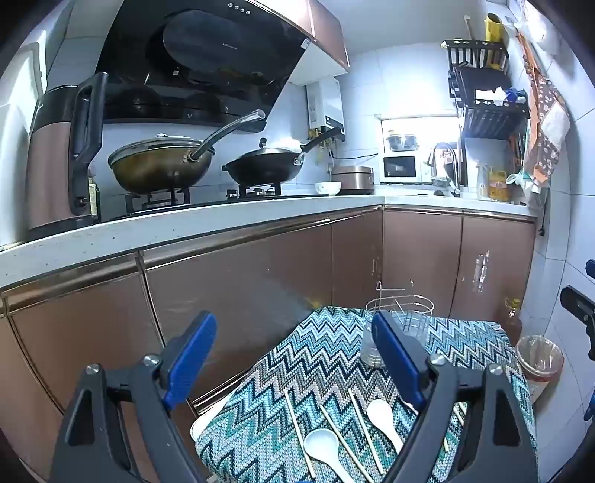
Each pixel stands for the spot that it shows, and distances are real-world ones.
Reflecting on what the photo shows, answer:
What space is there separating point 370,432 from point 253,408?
20.8 centimetres

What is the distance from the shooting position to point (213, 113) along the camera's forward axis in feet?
2.762

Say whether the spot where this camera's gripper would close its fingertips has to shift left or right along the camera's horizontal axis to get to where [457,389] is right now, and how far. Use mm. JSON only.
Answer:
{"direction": "right", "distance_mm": 58}

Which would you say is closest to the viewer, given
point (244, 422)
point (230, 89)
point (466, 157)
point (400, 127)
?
point (244, 422)

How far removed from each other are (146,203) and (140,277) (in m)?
0.366

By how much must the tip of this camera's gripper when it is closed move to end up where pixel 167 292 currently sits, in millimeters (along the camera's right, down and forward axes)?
(-206, 35, 198)

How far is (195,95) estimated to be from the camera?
70.8 centimetres

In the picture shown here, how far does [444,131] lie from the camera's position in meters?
1.296

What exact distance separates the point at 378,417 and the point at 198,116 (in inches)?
44.66

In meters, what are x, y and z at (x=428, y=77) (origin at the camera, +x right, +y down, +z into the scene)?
(1.069, -1.381, 1.181)

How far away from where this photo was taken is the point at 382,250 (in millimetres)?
1236

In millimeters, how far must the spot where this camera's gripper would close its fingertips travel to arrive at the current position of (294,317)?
510

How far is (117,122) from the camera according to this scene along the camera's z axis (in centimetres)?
56.7

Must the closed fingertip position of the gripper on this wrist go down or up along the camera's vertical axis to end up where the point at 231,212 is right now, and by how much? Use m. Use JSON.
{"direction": "up", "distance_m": 0.106}

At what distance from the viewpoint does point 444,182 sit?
1303mm

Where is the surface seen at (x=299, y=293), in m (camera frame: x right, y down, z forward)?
(0.014, 0.119, 0.623)

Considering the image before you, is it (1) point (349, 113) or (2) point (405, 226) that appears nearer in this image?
(2) point (405, 226)

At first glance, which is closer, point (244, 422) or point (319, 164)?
point (244, 422)

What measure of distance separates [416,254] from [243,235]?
3.357ft

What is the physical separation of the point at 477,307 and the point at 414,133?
1.318 m

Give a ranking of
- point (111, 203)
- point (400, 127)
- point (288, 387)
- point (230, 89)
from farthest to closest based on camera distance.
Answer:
1. point (400, 127)
2. point (230, 89)
3. point (111, 203)
4. point (288, 387)

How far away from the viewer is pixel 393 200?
3.728ft

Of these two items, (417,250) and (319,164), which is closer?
(417,250)

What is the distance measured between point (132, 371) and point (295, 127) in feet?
5.263

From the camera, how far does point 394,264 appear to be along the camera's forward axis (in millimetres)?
1212

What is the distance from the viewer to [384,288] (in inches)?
50.35

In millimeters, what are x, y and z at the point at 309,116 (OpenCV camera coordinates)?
(108, -974, 1455)
